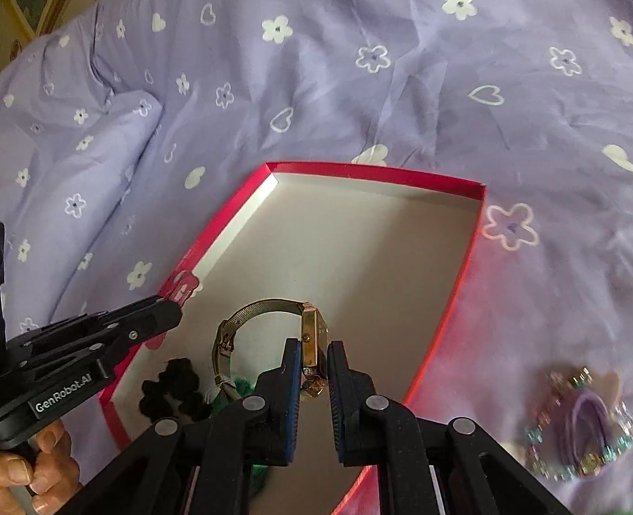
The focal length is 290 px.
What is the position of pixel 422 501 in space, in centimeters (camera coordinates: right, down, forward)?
(2.2, 4.9, 4.0)

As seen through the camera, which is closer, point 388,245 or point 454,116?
point 388,245

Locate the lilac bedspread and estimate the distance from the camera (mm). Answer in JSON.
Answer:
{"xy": [352, 71], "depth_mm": 296}

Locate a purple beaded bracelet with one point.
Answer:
(584,425)

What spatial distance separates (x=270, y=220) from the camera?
260mm

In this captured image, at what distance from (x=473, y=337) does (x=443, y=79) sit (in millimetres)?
268

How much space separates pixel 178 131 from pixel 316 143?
0.32m

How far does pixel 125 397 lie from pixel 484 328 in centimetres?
28.6

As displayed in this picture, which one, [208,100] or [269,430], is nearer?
[269,430]

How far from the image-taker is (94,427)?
181 mm

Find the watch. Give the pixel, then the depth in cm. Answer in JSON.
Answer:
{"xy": [305, 341], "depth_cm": 11.8}

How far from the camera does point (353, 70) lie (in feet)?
0.97

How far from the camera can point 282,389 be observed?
86 mm

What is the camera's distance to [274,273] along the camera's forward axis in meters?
0.22

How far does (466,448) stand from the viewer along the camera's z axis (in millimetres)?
55

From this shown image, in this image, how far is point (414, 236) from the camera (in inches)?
7.42

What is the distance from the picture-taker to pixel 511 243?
0.510 feet

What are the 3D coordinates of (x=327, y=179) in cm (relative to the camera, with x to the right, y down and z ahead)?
(1.0, -6.9, 24.8)

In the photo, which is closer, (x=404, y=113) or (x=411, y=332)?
(x=411, y=332)

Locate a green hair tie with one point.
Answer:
(244, 388)

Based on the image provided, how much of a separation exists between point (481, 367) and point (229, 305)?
185 millimetres
